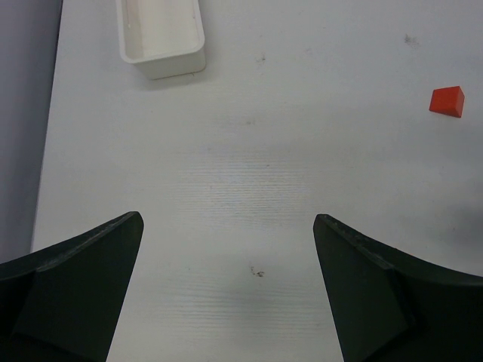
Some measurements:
> Would the red block near <448, 99> survive a crop that discards everything to the left of the gripper?
(1) yes
(2) no
1
> Dragging the white tray near <161, 34> to the right in the image: toward the centre or away from the centre?
(1) toward the centre
(2) away from the centre
1
